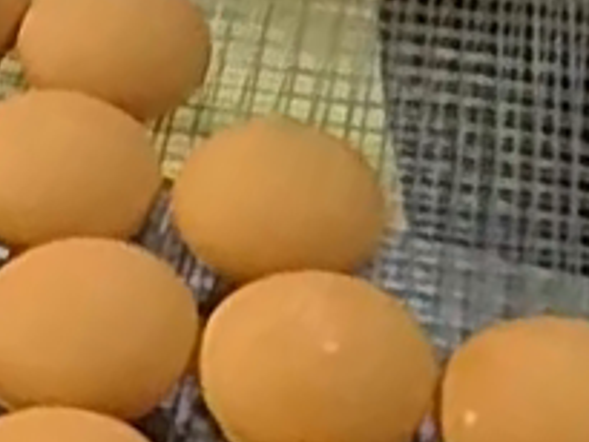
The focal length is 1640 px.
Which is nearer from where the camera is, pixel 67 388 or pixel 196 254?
pixel 67 388

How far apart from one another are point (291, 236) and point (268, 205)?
1.9cm

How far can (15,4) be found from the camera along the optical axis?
851 mm

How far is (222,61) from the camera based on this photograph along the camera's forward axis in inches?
35.62

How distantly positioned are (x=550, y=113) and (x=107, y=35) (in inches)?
9.41

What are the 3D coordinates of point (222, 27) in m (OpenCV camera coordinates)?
(-0.040, -0.109, 0.922)

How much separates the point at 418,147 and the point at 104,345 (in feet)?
0.821

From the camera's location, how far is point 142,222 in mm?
782

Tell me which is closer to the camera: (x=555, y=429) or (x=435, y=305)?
(x=555, y=429)

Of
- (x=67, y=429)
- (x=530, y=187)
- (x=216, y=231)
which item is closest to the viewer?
(x=67, y=429)

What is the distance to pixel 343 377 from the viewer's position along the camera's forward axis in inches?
26.99

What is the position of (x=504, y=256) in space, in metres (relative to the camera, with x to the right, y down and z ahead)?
(0.104, 0.018, 0.830)

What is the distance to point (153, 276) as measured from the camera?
2.308ft

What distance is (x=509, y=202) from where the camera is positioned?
2.789ft

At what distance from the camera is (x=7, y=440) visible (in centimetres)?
64.3

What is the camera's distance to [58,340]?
695 millimetres

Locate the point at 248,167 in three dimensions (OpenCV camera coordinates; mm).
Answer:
(-21, -25, 755)

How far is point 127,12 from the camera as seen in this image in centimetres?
84.2

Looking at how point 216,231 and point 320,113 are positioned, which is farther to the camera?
point 320,113

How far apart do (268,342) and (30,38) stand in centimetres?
25.2

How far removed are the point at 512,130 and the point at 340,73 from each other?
10.0cm

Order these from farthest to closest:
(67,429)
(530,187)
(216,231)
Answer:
(530,187)
(216,231)
(67,429)

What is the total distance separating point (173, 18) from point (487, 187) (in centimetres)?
18.4
